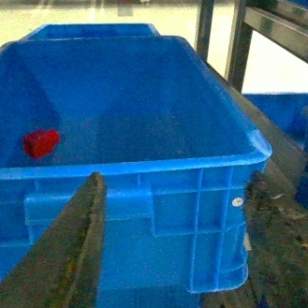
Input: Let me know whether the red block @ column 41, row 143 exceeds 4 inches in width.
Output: no
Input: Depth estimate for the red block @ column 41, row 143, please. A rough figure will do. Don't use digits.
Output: twenty-four inches
